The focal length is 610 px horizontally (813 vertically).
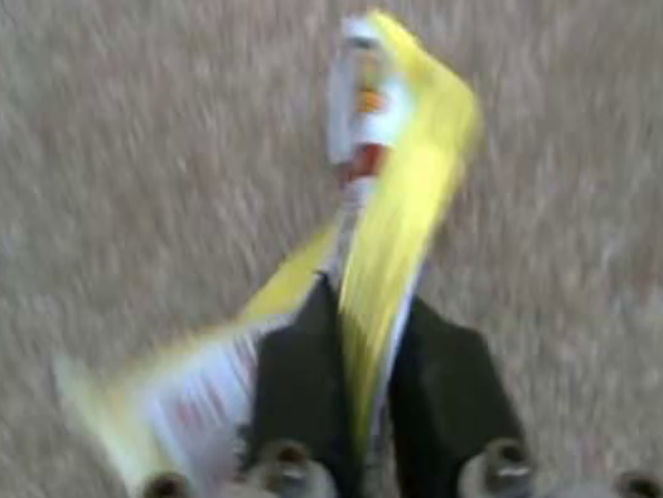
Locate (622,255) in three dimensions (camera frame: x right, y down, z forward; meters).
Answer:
(0.058, 0.001, 0.124)

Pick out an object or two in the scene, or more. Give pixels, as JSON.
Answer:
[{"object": "yellow wrapper", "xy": [390, 212]}]

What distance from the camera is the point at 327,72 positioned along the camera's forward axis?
0.151 metres

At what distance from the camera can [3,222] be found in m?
0.171

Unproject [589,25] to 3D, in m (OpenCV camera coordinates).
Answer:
(0.055, -0.035, 0.135)

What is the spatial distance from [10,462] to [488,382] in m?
0.129

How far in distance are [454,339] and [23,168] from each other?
132 millimetres

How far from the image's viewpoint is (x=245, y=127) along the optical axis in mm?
155

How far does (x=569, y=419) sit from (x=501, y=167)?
4.2 cm

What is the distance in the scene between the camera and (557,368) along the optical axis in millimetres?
123

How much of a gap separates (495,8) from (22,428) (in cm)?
14.3

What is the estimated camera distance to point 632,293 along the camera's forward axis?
0.122 metres

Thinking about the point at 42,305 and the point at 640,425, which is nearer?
the point at 640,425

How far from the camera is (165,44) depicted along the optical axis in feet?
0.547

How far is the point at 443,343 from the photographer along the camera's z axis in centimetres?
10.5

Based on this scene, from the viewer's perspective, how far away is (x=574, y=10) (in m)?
0.137
